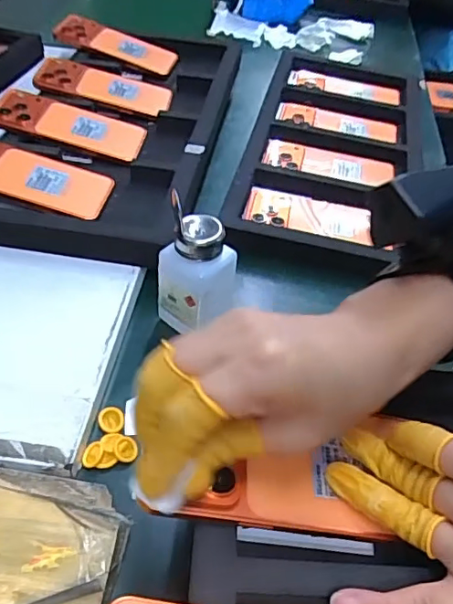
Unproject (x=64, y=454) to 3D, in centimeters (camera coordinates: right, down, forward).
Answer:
(-12.0, 11.4, 37.5)

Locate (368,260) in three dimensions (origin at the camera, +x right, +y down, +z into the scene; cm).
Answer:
(15.6, -4.0, 58.9)

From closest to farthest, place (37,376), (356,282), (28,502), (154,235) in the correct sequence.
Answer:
(28,502)
(37,376)
(154,235)
(356,282)

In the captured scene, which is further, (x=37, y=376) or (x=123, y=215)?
(x=123, y=215)

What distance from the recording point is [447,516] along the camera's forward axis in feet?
0.743

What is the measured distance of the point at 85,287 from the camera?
1.720 feet

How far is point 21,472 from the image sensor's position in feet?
1.207

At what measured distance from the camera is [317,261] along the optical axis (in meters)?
0.599

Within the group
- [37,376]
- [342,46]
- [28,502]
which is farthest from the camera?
[342,46]

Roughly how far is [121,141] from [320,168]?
267 millimetres

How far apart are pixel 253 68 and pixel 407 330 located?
0.857 meters

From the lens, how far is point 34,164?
23.71 inches

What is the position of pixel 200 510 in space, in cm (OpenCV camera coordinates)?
(-1.2, 9.7, 22.9)

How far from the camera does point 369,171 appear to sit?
0.744 m

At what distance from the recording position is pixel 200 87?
79.7cm

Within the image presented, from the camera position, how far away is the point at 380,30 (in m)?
1.126

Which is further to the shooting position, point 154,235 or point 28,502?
point 154,235

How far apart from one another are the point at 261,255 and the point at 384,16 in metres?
0.800

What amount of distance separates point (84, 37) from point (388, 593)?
84.7 centimetres

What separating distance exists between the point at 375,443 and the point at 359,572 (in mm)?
67

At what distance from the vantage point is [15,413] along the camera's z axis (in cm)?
40.3

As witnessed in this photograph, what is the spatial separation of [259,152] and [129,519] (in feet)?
1.833

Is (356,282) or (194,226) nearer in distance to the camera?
(194,226)
